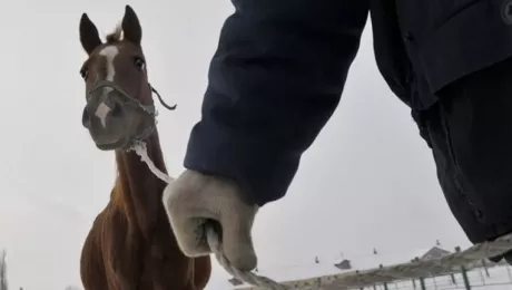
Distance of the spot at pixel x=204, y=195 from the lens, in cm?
95.4 cm.
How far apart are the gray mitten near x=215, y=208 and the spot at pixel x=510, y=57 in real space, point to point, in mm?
About 368 mm apart.
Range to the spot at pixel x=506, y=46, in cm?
It's about 91.3 cm away.
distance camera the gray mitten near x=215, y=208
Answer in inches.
It's roughly 37.4 in from the lens.
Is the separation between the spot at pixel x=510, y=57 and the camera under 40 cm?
no
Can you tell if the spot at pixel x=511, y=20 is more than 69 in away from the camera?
no
